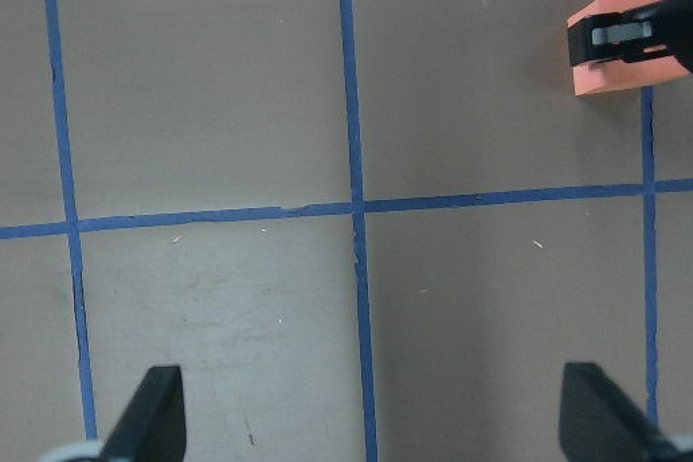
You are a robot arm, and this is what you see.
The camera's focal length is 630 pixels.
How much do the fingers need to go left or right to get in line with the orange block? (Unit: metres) right: 0.19
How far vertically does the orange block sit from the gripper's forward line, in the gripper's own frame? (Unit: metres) up: 0.08
